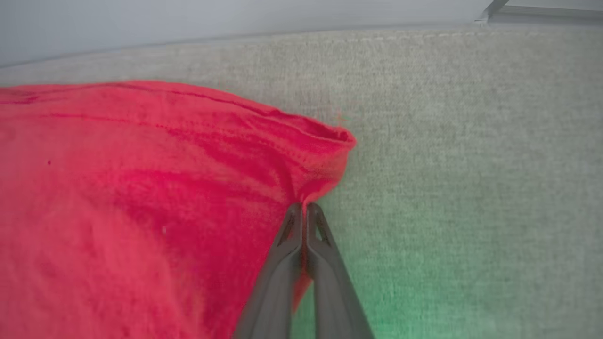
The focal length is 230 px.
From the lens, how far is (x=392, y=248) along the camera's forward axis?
112mm

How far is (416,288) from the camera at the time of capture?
113 millimetres

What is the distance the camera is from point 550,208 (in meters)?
0.118

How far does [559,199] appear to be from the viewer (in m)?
0.117

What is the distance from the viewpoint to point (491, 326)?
0.370 ft

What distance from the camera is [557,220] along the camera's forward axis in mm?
117

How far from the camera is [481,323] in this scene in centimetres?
11.3
